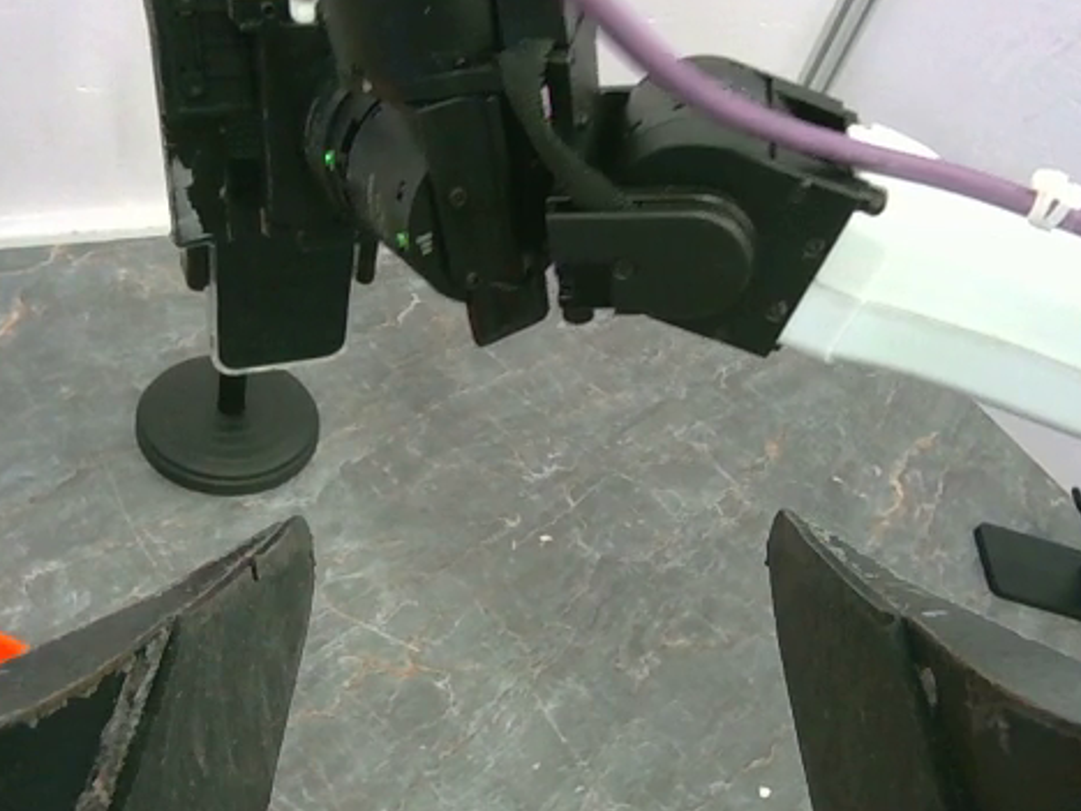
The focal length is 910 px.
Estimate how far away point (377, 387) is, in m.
0.650
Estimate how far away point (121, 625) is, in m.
0.100
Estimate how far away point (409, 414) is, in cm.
64.1
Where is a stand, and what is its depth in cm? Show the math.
Location: (227, 435)
Opposite edges: (136, 413), (316, 446)
Span in the image = √((316 - 136)² + (446 - 413)²) = 183 px
Physical span ≈ 11.0 cm
Depth = focal length · physical span / span in the image = 910 · 11.0 / 183 = 54.7 cm
